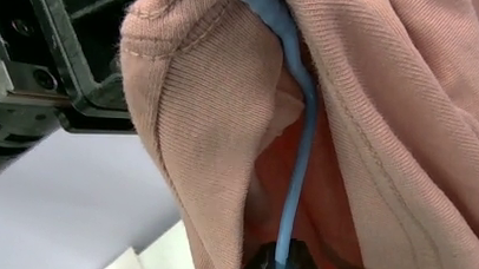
Where along the depth axis is the pink shirt seen at (440, 130), counting from the camera? 11.3cm.
is the gripper right of the pink shirt seen at (440, 130)
(Y/N) N
